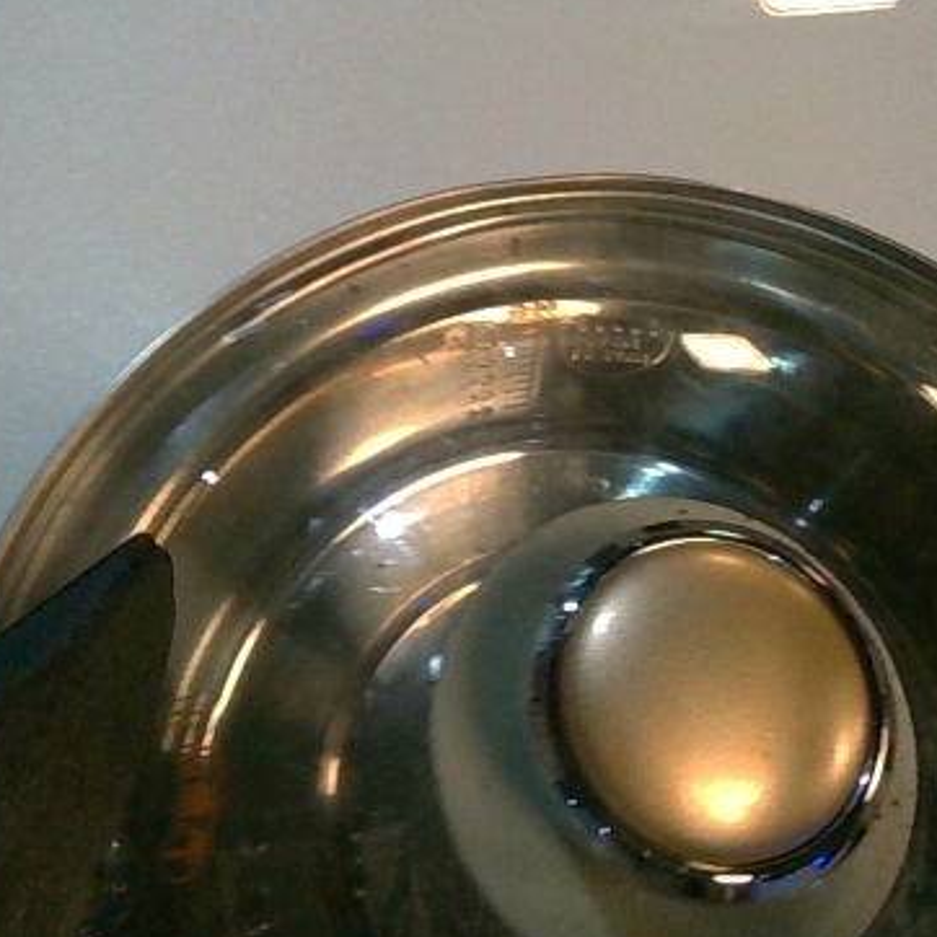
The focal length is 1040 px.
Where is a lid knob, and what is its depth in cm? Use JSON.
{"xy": [715, 700], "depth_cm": 12.6}
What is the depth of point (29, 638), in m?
0.08
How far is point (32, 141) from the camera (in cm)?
42.5
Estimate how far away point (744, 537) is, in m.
0.14
